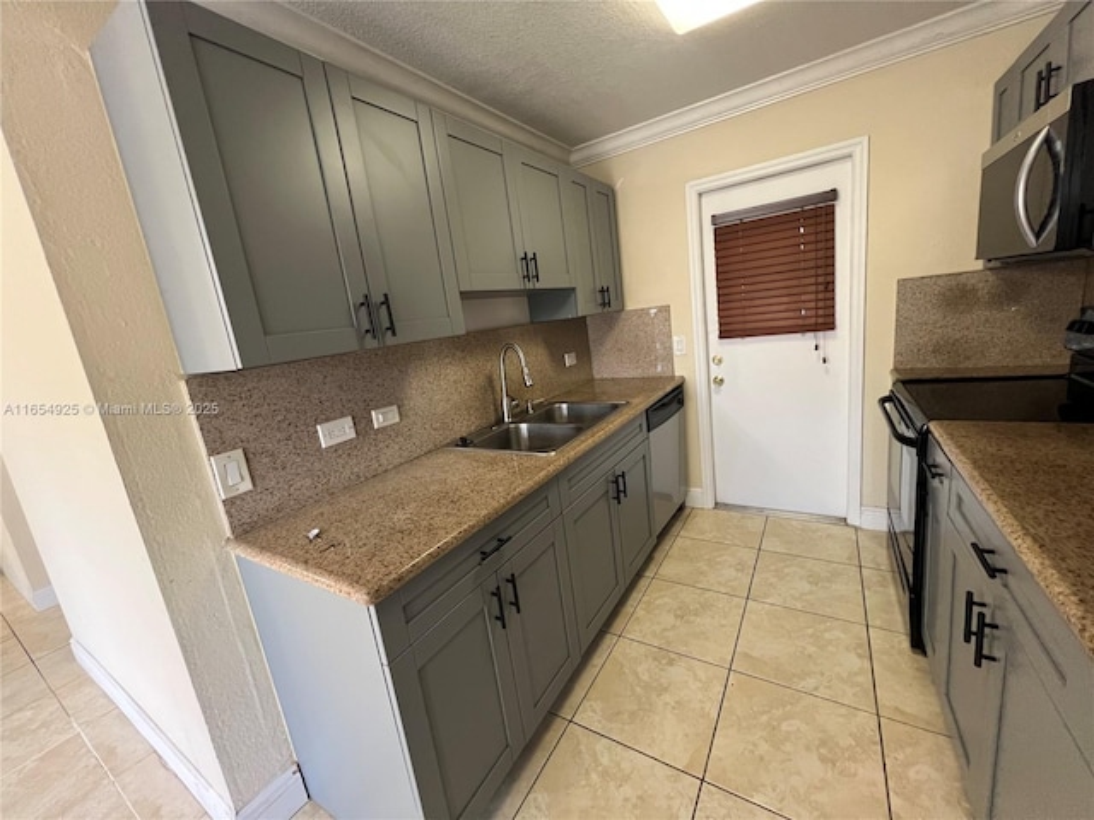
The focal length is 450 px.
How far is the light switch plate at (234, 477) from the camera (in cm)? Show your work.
Opposite edges: (224, 452), (236, 496)
True size ≈ 13.2 cm
Size in pixels = √((236 - 224)² + (496 - 452)²) = 46 px
Depth = focal length × true size / size in pixels = 450 × 13.2 / 46 = 129.1 cm
